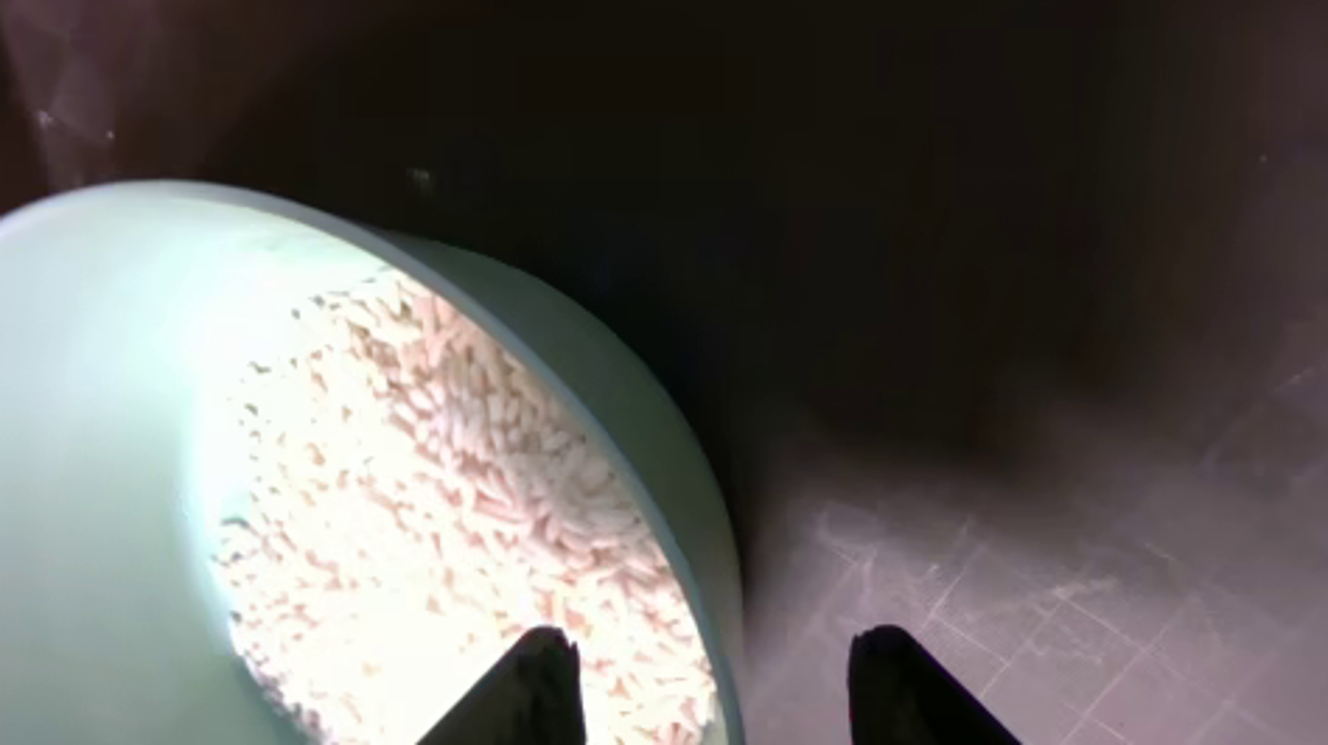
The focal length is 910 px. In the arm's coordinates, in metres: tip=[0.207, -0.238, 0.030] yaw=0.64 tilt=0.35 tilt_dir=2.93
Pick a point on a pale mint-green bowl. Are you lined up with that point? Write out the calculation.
Pale mint-green bowl: pixel (85, 735)
Where the gripper would land: (759, 543)
Error right in the picture ≈ -0.095 m
Error up in the picture ≈ -0.030 m
Picture right, in the arm's axes = (cos(yaw), sin(yaw)) = (cos(0.64), sin(0.64)) = (0.802, 0.597)
Picture up, in the arm's axes = (-sin(yaw), cos(yaw)) = (-0.597, 0.802)
Move = error right · picture right + error up · picture up = -0.095 · (0.802, 0.597) + (-0.030) · (-0.597, 0.802) = (-0.058, -0.081) m
Goal = tip + move = (0.207, -0.238) + (-0.058, -0.081) = (0.149, -0.319) m
Length of the move = √((-0.058)² + (-0.081)²) = 0.100 m
Lined up (within 0.02 m)? 0.100 ≥ 0.02, so no
